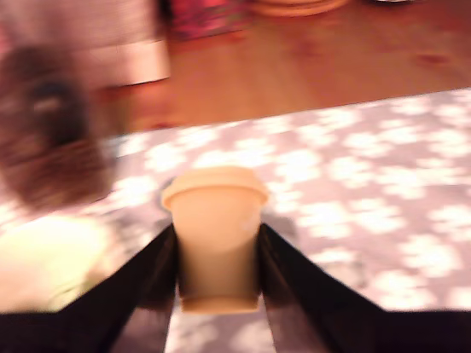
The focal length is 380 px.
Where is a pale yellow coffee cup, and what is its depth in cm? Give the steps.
Location: (216, 203)
Endpoints: (215, 167), (215, 313)
Apparent size = 313 − 167 = 146 px
Actual size ≈ 4.3 cm
Depth = focal length × actual size / apparent size = 380 × 4.3 / 146 = 11.2 cm
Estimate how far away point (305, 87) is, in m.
0.421
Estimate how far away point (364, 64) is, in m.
0.445
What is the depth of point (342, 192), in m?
0.320
